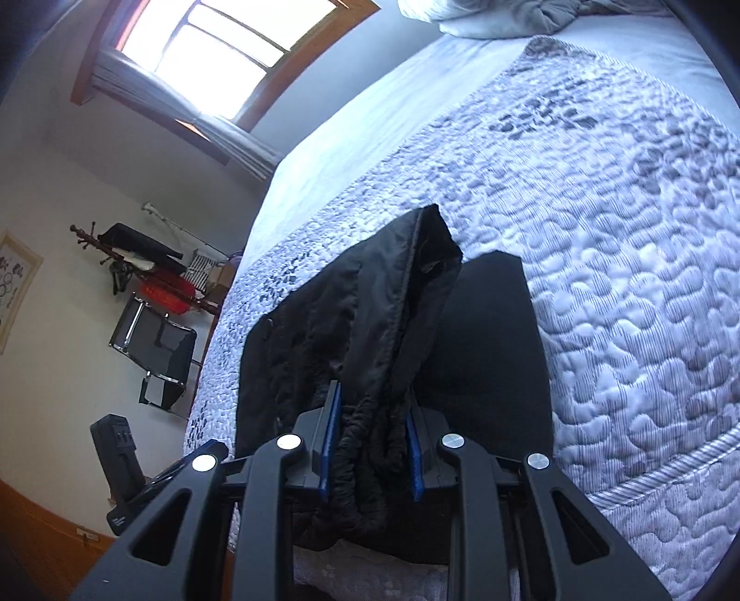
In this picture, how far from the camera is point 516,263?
18.7 centimetres
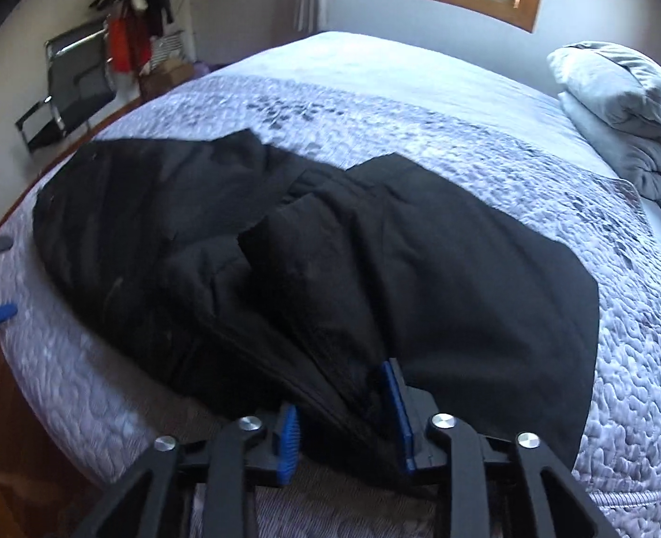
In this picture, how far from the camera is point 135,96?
151.2 centimetres
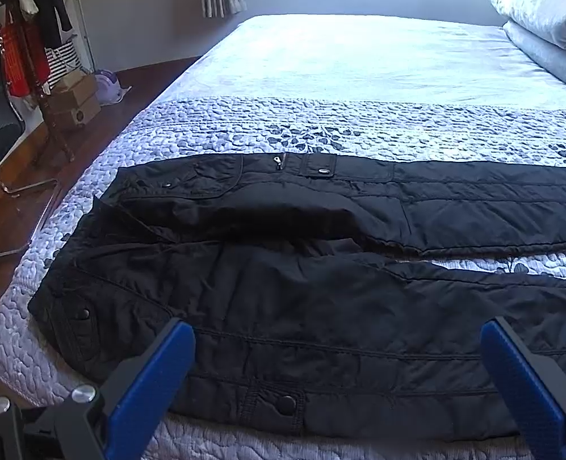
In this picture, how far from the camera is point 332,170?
54.0 centimetres
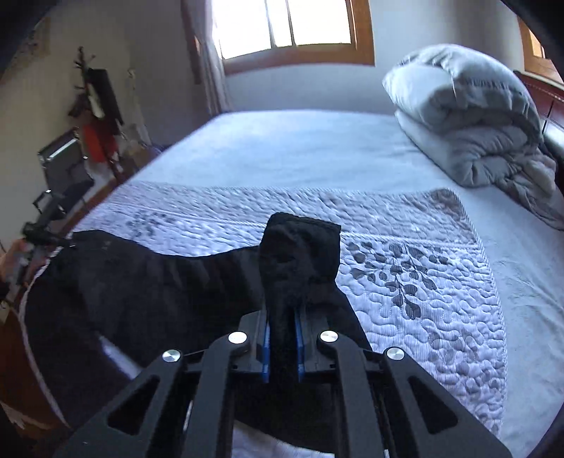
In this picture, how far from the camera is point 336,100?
145.2 centimetres
